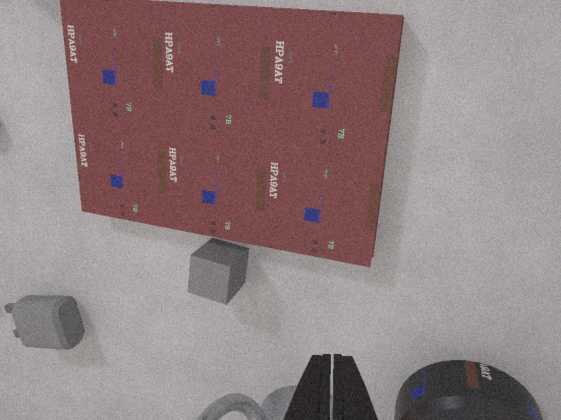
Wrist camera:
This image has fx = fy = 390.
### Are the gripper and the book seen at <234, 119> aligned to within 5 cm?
no

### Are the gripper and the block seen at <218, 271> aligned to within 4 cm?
no

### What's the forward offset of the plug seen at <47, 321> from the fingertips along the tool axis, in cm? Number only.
17.4

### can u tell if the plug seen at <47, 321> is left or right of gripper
left

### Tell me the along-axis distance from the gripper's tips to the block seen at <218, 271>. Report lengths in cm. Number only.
12.4

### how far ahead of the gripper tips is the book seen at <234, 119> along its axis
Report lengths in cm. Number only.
11.5

